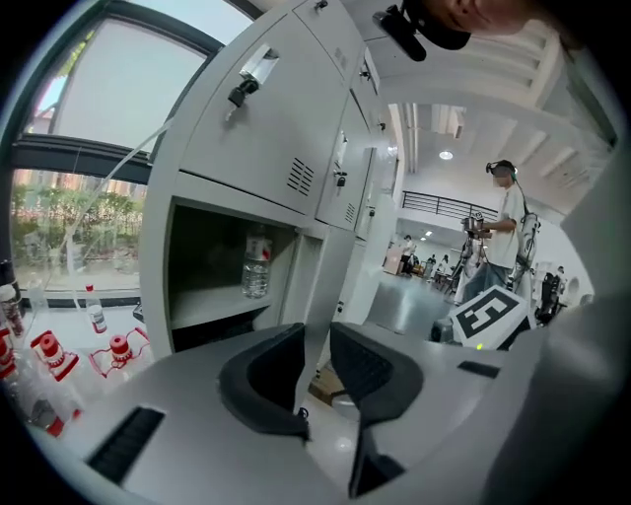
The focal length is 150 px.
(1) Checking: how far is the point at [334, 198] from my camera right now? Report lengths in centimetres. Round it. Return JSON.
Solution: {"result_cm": 41}
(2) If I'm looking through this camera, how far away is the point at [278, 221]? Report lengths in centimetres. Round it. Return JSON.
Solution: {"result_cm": 28}
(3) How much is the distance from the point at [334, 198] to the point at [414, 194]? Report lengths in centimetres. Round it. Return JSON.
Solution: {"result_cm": 678}
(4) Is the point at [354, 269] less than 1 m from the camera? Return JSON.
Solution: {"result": true}
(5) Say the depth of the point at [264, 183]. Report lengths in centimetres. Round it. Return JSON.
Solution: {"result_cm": 22}
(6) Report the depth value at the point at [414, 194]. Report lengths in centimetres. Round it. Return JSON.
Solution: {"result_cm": 533}
